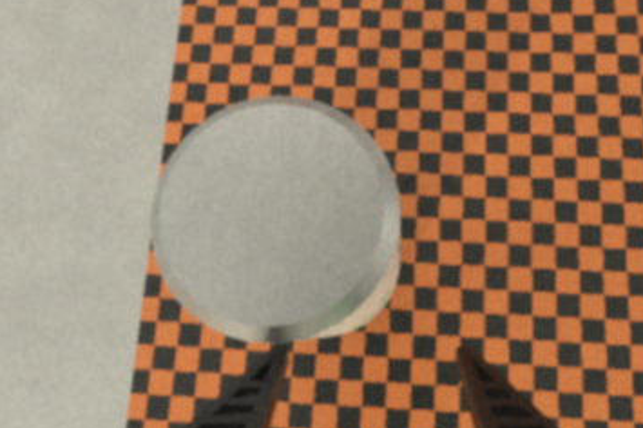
Which is the closer one to the gripper tips, pixel 629,231 or the can? the can
